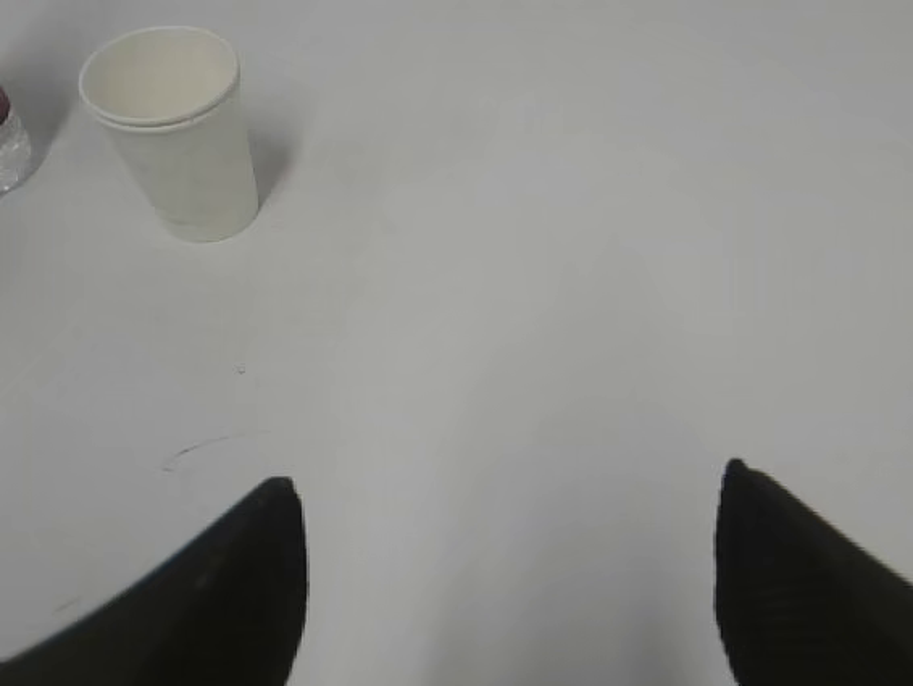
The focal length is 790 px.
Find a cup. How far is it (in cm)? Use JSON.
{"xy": [175, 131], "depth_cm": 36.9}
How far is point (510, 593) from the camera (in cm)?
32.9
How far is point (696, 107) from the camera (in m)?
0.52
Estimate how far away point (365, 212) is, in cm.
45.0
